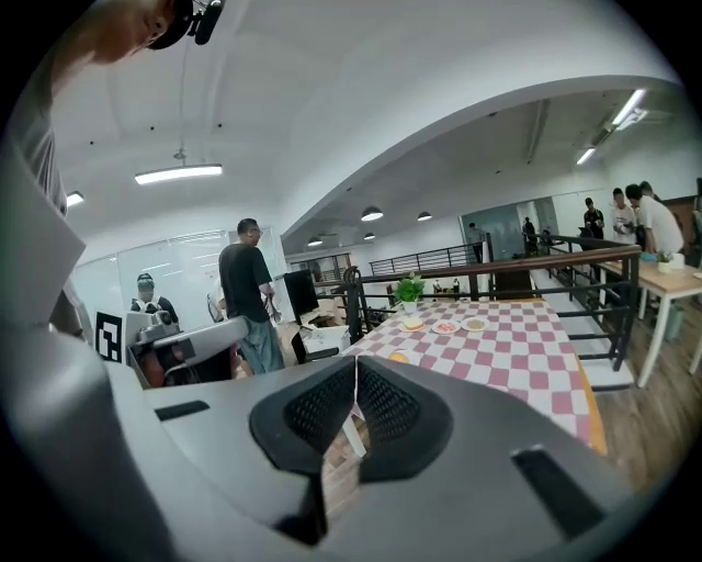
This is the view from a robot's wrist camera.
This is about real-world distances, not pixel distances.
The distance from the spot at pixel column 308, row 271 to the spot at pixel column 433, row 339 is 4.8 feet.
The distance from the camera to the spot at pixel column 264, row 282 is 3.9 feet.
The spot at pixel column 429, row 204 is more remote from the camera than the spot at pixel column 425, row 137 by 16.5 feet.
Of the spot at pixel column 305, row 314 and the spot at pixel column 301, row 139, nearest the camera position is the spot at pixel column 305, row 314.
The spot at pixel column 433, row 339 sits 2.4 feet from the camera.
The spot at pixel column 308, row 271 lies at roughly 6.0 feet from the camera.
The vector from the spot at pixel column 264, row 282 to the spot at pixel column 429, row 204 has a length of 22.6 feet.
